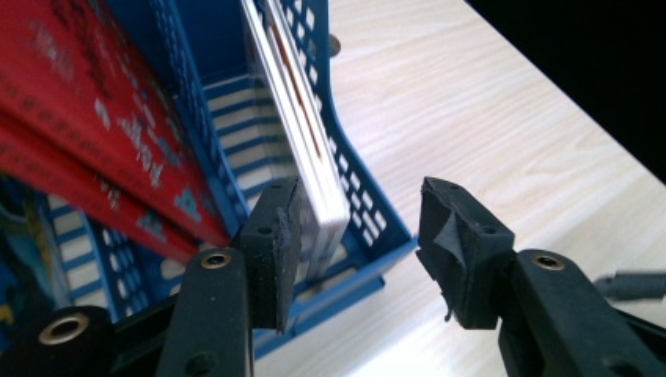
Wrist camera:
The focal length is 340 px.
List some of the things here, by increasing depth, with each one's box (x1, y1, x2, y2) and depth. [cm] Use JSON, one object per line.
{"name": "red book", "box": [0, 113, 198, 264], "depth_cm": 10.9}
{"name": "red book", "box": [0, 0, 229, 247], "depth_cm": 12.5}
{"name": "white book", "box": [242, 0, 350, 280], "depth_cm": 16.3}
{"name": "blue plastic basket", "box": [58, 0, 416, 357], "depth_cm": 31.8}

